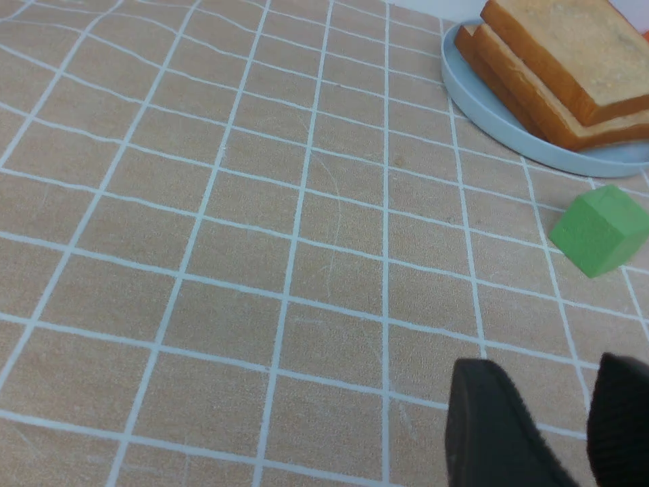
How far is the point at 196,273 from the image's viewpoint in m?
0.278

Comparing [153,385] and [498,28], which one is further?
[498,28]

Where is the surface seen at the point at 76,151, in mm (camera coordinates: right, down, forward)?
(-130, -48, 318)

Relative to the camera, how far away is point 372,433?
9.72 inches

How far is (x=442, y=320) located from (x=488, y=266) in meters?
0.055

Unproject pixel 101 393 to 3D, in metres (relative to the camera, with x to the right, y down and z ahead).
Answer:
(-0.085, 0.057, 0.230)

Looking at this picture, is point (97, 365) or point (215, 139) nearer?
point (97, 365)

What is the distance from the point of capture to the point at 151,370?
240 millimetres

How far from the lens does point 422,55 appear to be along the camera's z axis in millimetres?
500

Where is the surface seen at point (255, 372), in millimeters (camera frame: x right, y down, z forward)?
(-29, 53, 250)

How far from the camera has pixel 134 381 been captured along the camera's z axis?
0.235m

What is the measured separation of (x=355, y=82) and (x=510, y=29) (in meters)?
0.111

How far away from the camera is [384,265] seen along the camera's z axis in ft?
1.027

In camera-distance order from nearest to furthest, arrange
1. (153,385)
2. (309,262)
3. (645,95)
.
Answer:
(153,385)
(309,262)
(645,95)

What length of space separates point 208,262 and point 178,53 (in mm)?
185

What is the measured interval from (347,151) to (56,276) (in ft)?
0.625

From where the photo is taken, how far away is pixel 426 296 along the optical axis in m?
0.309

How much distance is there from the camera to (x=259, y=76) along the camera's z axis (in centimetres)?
41.3

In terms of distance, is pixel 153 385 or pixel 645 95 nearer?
pixel 153 385

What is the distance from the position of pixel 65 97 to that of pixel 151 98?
0.155 feet

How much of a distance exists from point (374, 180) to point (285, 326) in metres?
0.130

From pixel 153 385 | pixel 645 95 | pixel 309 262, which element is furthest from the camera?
pixel 645 95

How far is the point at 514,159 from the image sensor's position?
42.2cm
